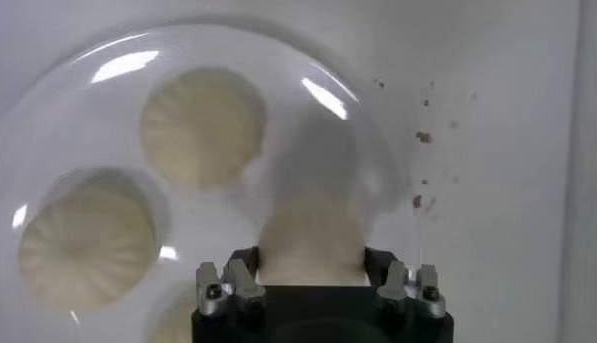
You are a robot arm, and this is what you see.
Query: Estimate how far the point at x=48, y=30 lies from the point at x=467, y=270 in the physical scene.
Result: 39.2 cm.
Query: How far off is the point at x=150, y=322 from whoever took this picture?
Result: 24.5 cm.
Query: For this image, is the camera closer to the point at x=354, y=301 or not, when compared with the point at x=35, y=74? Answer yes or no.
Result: Yes.
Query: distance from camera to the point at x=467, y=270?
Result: 29.2 cm.
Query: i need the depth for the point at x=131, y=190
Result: 24.1 cm.
